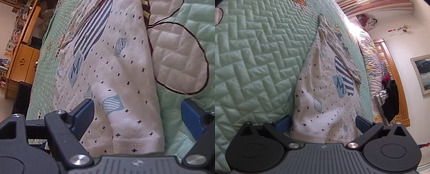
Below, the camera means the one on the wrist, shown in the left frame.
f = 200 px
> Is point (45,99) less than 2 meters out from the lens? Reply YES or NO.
YES
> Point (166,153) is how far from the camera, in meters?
0.144 meters
